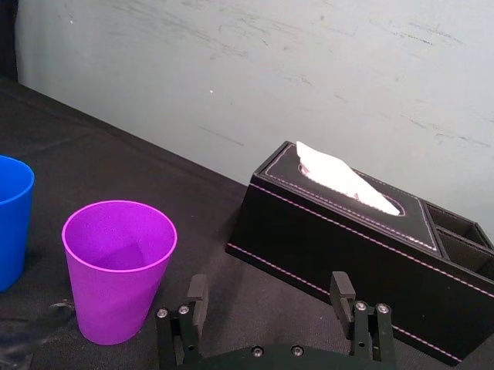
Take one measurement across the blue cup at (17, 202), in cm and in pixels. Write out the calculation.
True span ≈ 8.5 cm
Endpoints: (17, 160), (17, 279)
Span in pixels = 279 - 160 = 119 px
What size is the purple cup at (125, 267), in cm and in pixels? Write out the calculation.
True span ≈ 9.1 cm
Endpoints: (113, 200), (137, 332)
Span in pixels = √((137 - 113)² + (332 - 200)²) = 134 px
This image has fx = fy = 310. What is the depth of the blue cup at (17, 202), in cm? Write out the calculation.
Depth = focal length × true span / span in pixels = 310 × 8.5 / 119 = 22.1 cm
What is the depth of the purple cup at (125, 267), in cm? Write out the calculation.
Depth = focal length × true span / span in pixels = 310 × 9.1 / 134 = 21.1 cm
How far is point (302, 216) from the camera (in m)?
0.268
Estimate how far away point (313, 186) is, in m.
0.284
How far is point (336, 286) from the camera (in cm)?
16.7
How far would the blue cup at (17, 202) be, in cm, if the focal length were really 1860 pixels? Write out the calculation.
Depth = focal length × true span / span in pixels = 1860 × 8.5 / 119 = 132.9 cm
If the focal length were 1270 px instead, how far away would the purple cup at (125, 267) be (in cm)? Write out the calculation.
Depth = focal length × true span / span in pixels = 1270 × 9.1 / 134 = 86.2 cm
